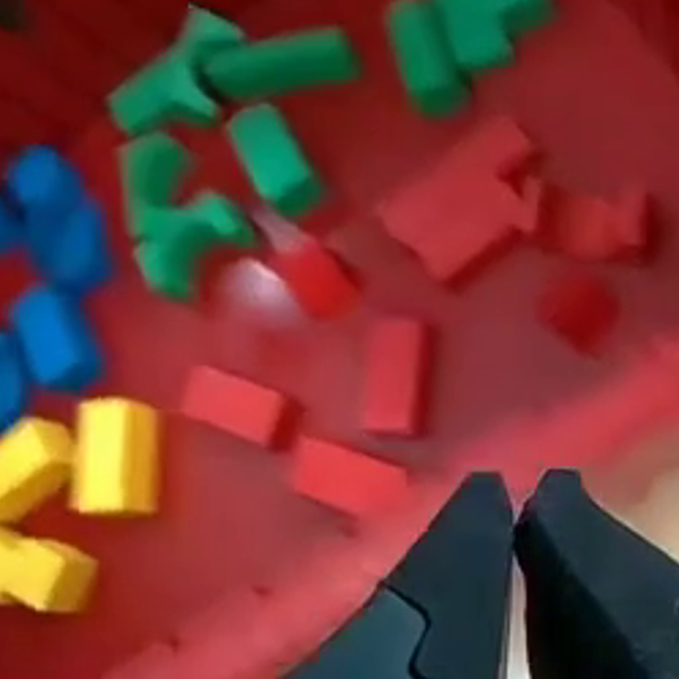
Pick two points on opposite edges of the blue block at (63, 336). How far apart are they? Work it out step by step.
Real span ≈ 4.2 cm
Edges: (26, 355), (89, 324)
Apparent span = √((89 − 26)² + (355 − 324)²) = 70 px
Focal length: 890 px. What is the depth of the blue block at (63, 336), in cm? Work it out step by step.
Depth = focal length × real span ÷ apparent span = 890 × 4.2 ÷ 70 = 53.4 cm
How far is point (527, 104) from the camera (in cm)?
49.2
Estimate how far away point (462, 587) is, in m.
0.074
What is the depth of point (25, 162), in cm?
57.5
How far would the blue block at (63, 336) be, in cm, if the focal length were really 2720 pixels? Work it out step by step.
Depth = focal length × real span ÷ apparent span = 2720 × 4.2 ÷ 70 = 163.2 cm
